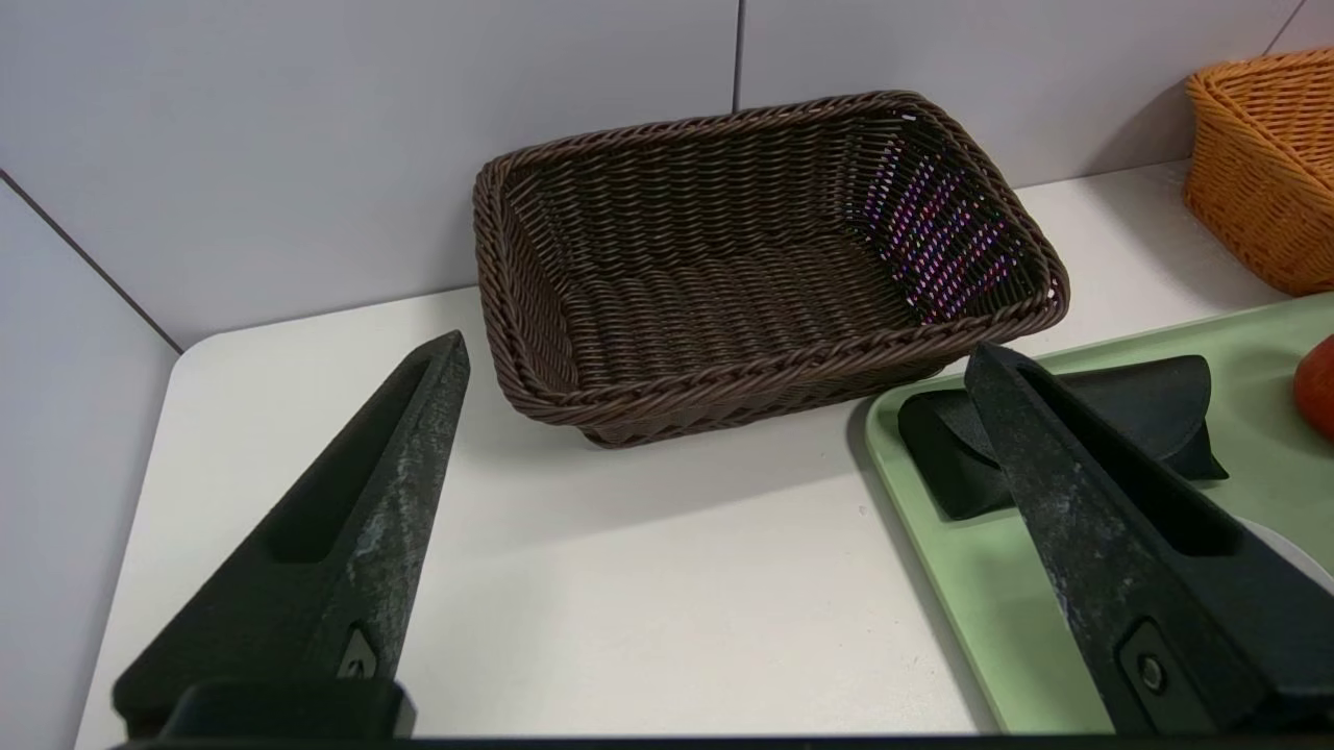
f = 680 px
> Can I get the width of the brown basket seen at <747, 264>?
19cm
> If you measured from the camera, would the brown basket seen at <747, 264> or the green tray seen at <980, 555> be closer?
The green tray
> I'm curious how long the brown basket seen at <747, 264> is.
30cm
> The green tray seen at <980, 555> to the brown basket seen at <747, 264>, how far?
24cm
